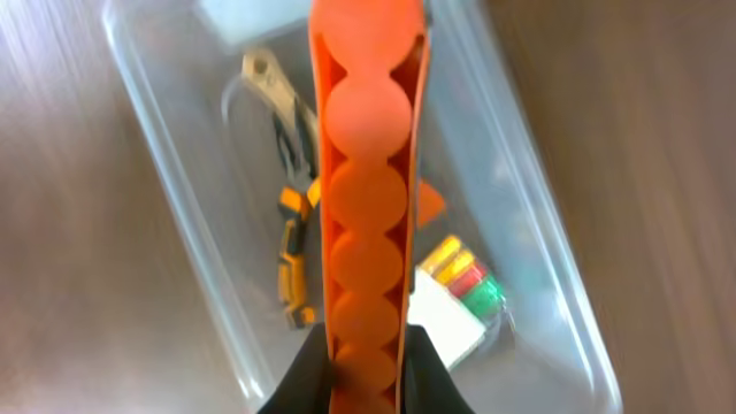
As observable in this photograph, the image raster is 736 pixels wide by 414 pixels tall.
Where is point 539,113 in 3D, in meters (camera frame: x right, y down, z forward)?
(0.146, -0.077, 0.309)

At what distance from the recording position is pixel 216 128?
0.974 feet

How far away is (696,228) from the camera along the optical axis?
31.3cm

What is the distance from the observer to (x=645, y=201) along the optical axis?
312 millimetres

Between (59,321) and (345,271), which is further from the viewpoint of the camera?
(59,321)

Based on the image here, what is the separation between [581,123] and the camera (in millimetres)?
311

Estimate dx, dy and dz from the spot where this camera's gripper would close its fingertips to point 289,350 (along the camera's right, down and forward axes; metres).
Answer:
(-0.060, 0.080, 0.201)

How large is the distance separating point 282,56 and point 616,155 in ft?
0.951

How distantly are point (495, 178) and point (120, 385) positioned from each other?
0.341 metres

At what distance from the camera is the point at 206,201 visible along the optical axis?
295mm

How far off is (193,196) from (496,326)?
26.5cm

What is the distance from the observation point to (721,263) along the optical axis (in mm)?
314

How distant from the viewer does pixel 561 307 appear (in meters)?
0.306

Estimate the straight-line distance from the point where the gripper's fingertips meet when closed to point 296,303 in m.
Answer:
0.195

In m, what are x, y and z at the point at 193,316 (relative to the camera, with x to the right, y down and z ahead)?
(-0.135, 0.088, 0.293)

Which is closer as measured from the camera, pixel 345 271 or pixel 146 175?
pixel 345 271

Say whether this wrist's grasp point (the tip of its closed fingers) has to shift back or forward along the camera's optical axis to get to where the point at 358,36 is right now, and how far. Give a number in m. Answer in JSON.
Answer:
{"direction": "back", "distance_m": 0.031}

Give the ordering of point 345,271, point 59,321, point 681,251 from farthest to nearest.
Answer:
point 681,251 > point 59,321 > point 345,271

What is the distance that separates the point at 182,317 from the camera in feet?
0.961

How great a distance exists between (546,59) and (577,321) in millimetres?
220

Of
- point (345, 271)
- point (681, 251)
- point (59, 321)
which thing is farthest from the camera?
point (681, 251)

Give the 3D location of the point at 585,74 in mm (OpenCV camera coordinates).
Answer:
(186, -111, 312)

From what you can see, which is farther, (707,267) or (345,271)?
(707,267)

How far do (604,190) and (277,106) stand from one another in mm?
278

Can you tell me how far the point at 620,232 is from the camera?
1.018 ft

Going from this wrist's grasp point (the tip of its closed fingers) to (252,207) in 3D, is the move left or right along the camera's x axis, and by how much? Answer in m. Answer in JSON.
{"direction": "left", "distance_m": 0.089}

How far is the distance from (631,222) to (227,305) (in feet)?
1.116
